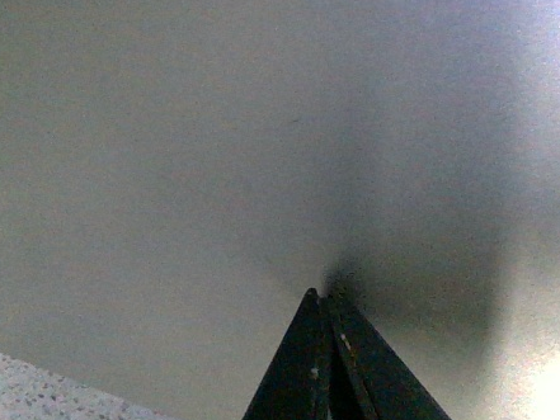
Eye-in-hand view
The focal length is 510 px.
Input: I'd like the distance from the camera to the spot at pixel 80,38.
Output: 11.7 centimetres
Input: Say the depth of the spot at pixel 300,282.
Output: 10.7 centimetres
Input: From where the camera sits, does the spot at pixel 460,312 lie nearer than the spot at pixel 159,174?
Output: yes
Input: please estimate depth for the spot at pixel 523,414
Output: 9.5 centimetres
